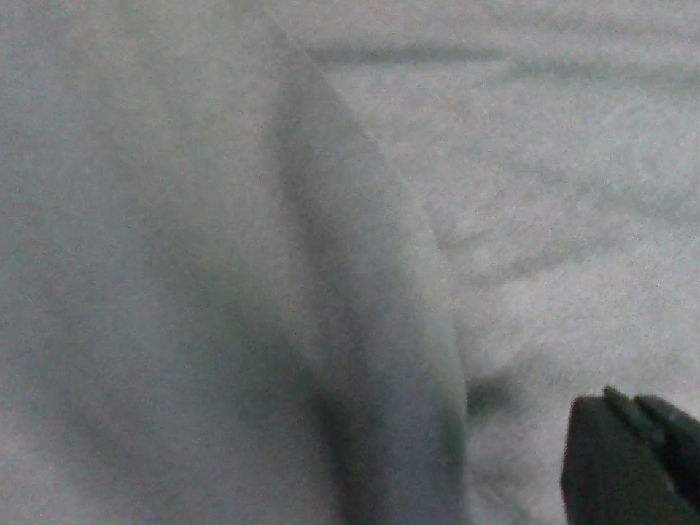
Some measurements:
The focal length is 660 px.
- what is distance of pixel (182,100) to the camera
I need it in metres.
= 0.154
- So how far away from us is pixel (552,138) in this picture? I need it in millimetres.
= 159
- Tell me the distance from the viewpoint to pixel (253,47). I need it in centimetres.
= 15.5
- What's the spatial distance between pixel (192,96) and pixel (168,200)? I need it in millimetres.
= 25
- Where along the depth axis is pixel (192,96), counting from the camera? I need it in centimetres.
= 15.4
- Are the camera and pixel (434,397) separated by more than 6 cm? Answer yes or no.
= yes
